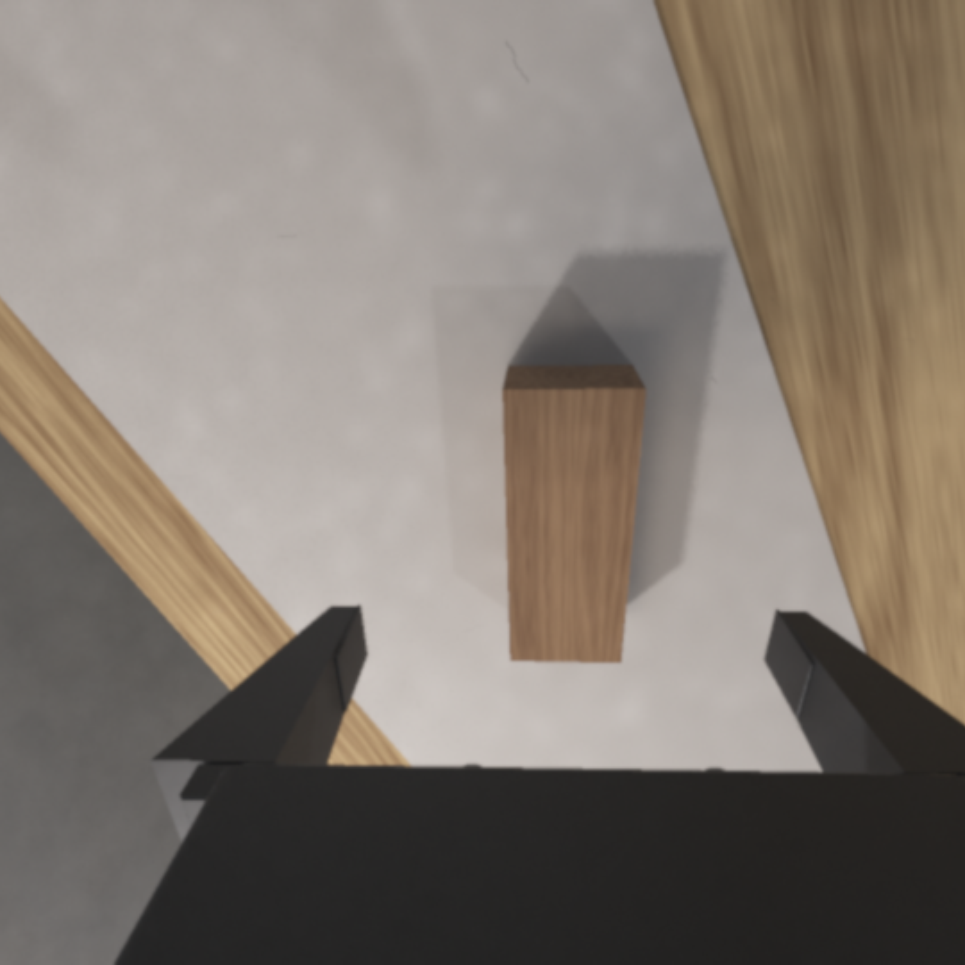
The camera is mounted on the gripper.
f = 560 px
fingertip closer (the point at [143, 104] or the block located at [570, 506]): the block located at [570, 506]
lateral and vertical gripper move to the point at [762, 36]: right: 60 mm, up: 138 mm
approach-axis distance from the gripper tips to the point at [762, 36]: 104 mm
